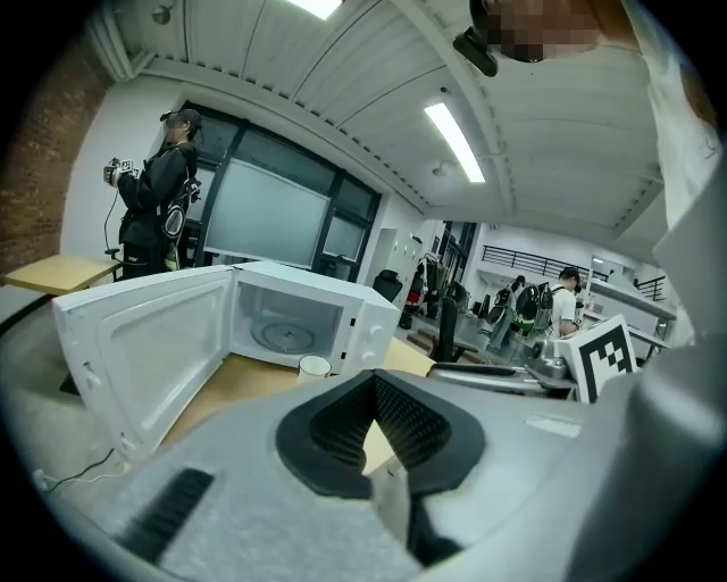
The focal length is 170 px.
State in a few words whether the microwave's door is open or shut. It's open.
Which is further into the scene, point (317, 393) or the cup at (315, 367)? The cup at (315, 367).
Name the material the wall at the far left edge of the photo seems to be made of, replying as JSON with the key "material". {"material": "brick"}
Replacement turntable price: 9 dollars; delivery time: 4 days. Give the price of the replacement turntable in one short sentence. The replacement turntable costs 9 dollars.
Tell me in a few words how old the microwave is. Can't tell from the photo.
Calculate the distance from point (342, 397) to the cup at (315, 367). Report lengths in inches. 13.0 inches.
